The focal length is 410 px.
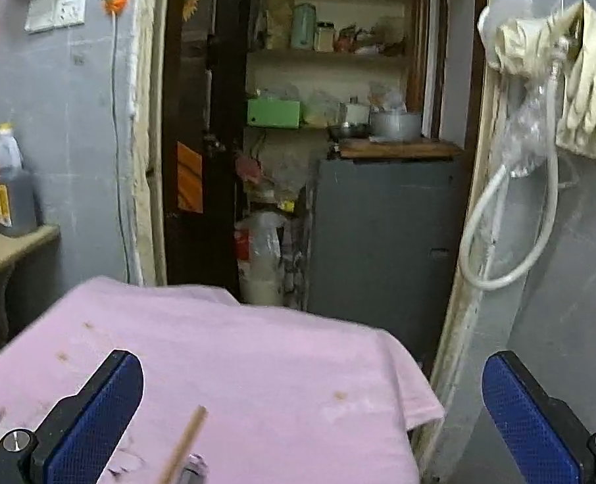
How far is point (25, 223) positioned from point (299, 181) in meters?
1.488

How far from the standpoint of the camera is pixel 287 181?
2.098 m

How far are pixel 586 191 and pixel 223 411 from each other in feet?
2.113

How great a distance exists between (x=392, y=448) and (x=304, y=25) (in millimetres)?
1941

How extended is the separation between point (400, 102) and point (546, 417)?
189.9cm

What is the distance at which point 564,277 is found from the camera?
616mm

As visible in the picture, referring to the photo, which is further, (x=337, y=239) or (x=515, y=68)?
(x=337, y=239)

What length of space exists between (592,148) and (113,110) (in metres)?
0.881

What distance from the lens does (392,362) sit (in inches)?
19.08

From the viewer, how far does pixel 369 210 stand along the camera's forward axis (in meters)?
1.140

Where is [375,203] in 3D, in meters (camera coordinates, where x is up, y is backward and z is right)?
(0.109, -1.134, 0.219)

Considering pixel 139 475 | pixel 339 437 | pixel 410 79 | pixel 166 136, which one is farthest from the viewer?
pixel 410 79

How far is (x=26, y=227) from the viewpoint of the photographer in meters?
0.770

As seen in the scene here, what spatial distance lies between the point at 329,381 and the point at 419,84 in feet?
5.586

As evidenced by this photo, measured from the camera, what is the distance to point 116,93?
2.409 feet

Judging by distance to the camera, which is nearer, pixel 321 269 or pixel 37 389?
pixel 37 389

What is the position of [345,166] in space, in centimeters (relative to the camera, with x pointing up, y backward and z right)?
(21.0, -110.4, 13.0)

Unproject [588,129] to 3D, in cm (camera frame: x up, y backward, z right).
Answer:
(15.6, -44.2, 40.3)

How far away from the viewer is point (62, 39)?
69.1 cm

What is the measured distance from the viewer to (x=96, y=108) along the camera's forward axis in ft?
2.444

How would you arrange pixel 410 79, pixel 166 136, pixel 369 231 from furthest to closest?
1. pixel 410 79
2. pixel 369 231
3. pixel 166 136

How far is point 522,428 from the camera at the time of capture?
7.9cm

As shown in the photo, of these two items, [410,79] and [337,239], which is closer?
[337,239]
